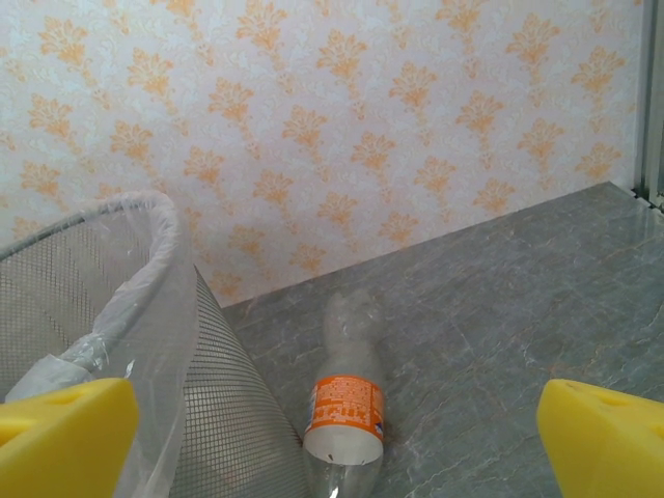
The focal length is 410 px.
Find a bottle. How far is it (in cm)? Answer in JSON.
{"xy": [344, 430], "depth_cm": 33.8}
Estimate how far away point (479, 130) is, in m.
0.522
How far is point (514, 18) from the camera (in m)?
0.453
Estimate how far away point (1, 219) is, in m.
0.568
